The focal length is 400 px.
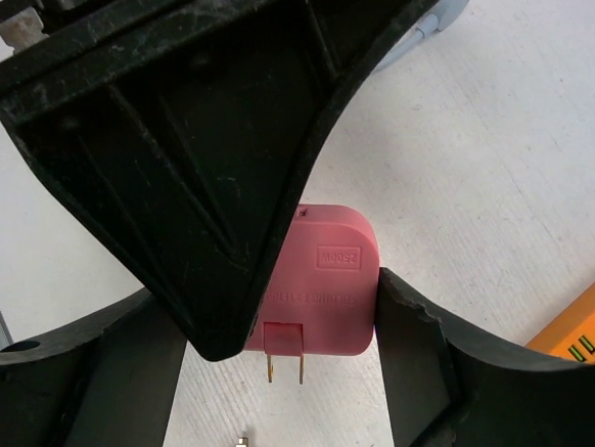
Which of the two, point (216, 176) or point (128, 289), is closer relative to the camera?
point (216, 176)

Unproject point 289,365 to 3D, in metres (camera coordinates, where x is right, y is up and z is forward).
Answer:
(-0.005, -0.100, 0.281)

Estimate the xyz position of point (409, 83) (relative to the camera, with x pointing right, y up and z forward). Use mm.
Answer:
(90, 112, 321)

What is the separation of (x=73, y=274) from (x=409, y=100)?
0.290 meters

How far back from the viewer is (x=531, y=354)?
0.233 ft

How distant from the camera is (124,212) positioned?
0.313 ft

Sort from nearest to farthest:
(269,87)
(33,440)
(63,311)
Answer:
(33,440), (269,87), (63,311)

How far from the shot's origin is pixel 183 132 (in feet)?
0.299

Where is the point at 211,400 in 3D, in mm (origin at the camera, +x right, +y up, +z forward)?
(-61, -124, 277)

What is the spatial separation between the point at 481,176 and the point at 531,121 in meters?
0.063

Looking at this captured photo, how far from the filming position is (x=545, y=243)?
29.4 cm

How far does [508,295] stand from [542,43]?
20.8 cm

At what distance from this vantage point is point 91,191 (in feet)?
0.290

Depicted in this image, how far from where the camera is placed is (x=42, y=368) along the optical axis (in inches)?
2.40

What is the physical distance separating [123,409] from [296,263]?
6.4 cm

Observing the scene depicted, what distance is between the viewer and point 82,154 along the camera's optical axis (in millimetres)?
87

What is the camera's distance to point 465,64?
323 mm

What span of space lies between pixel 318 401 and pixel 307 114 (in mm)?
238

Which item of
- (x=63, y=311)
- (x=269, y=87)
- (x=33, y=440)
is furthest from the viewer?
(x=63, y=311)

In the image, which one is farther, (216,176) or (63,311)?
(63,311)

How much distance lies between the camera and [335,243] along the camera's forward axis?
0.128 meters

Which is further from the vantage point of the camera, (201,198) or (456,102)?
(456,102)

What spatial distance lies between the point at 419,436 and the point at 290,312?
58 millimetres
